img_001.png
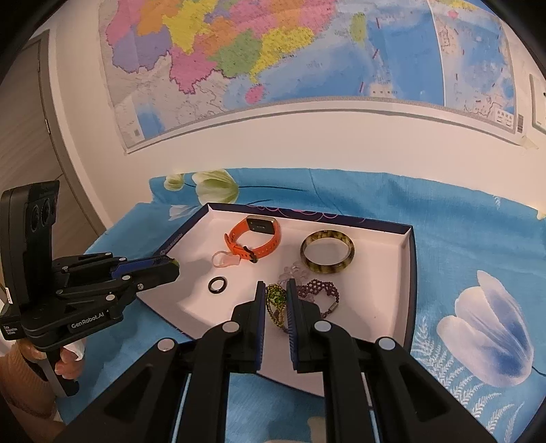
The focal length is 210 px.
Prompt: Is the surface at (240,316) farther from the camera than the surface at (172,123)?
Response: no

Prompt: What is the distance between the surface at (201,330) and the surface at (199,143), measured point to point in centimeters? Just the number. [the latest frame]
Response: 35.4

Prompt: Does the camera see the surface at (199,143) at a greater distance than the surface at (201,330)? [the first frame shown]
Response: yes

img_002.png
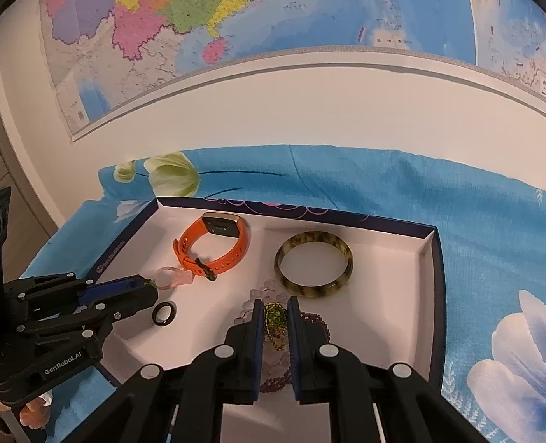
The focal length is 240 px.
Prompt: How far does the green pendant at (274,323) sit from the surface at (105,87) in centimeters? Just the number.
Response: 46.1

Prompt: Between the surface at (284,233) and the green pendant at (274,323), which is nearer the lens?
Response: green pendant at (274,323)

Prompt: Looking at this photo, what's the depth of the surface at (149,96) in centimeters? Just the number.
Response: 29.2

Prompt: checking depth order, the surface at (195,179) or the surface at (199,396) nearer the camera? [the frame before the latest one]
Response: surface at (199,396)

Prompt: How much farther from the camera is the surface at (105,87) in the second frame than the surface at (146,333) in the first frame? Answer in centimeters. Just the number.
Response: 11.1

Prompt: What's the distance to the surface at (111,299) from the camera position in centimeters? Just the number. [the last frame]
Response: 12.7

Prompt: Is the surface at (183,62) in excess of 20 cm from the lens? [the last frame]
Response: yes

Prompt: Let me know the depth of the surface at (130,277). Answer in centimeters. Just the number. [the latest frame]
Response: 16.1

